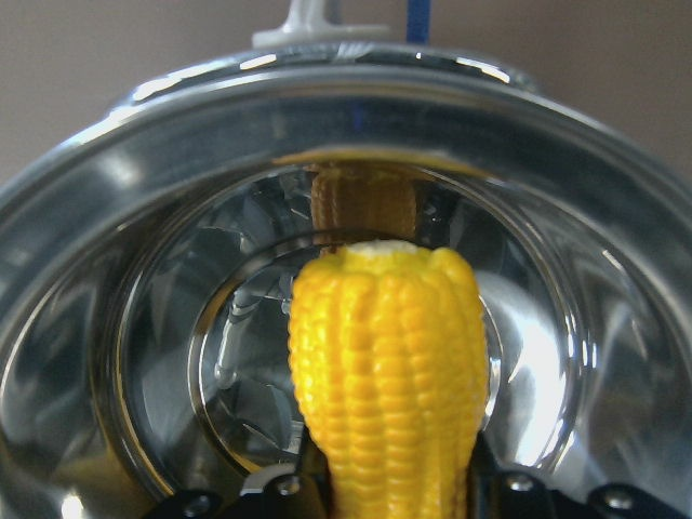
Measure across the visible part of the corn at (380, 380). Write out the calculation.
True span ≈ 4.8 cm
Endpoints: (293, 380), (487, 380)
Apparent span = 487 - 293 = 194 px
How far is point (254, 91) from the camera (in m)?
0.10
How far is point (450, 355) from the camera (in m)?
0.11
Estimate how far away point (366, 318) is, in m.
0.11
